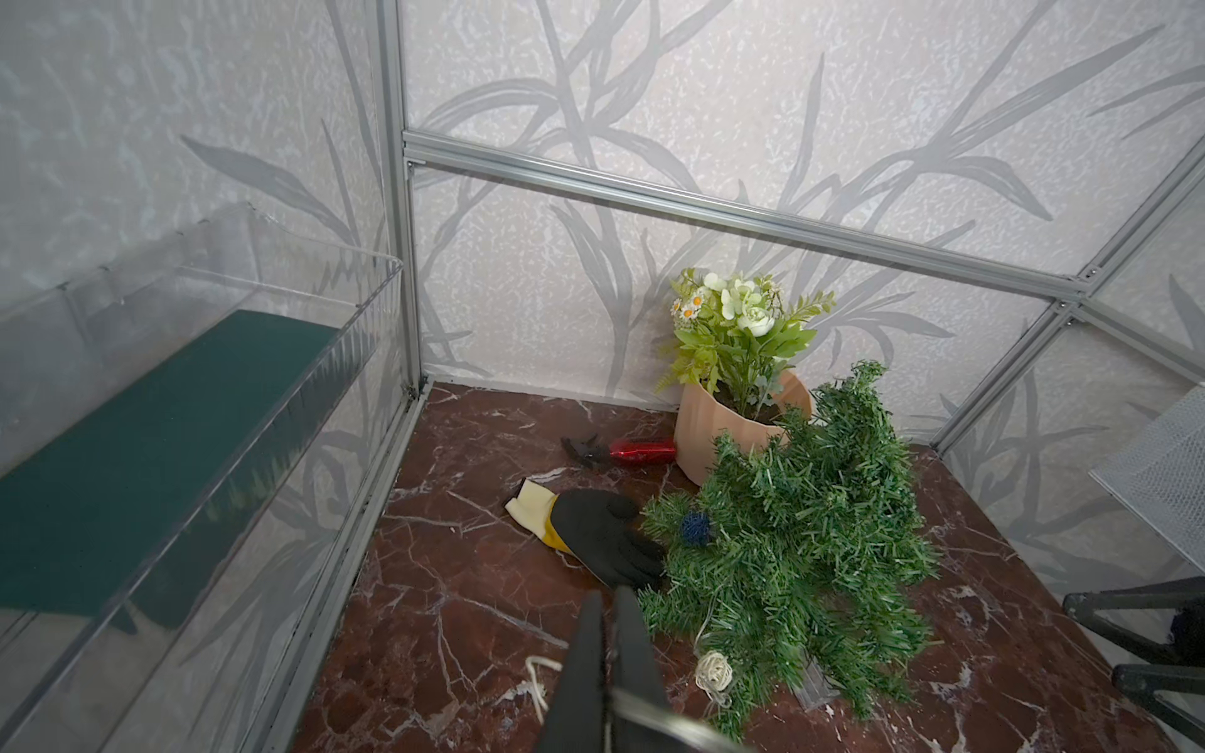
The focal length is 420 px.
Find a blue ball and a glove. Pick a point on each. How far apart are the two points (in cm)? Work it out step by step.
Blue ball: pixel (696, 526), depth: about 44.9 cm
Glove: pixel (579, 521), depth: about 60.4 cm
Offset across the image: about 14.0 cm
Depth offset = 60.4 - 44.9 = 15.5 cm
Distance = sqrt(offset across the image^2 + depth offset^2) = sqrt(14.0^2 + 15.5^2) = 20.9 cm
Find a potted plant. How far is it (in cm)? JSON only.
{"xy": [738, 333], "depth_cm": 58.5}
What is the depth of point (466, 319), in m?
0.777
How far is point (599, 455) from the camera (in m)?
0.709
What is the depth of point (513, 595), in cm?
54.1
